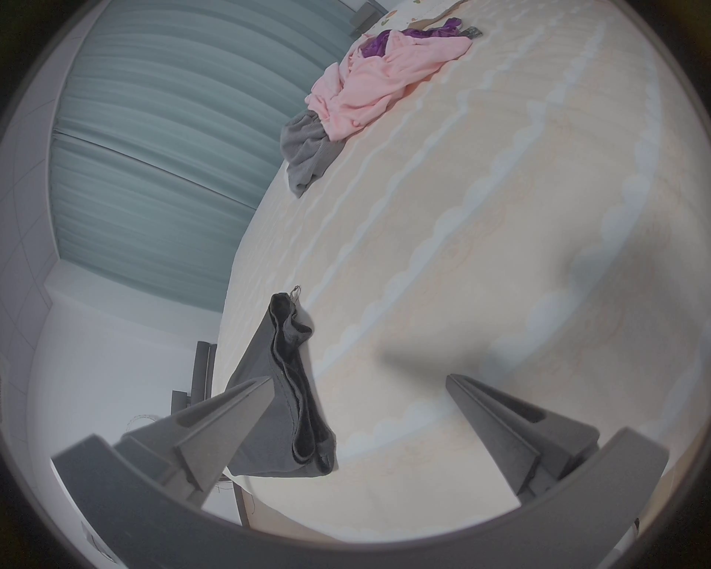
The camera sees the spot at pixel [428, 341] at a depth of 10 cm.
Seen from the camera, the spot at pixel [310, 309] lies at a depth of 21 cm.
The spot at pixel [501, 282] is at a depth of 8 cm.
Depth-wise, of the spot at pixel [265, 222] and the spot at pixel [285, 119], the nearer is the spot at pixel [265, 222].
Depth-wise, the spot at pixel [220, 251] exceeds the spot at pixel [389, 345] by 153 cm.
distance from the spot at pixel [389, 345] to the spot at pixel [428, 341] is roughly 3 cm
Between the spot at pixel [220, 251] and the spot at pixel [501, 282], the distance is 214 cm.
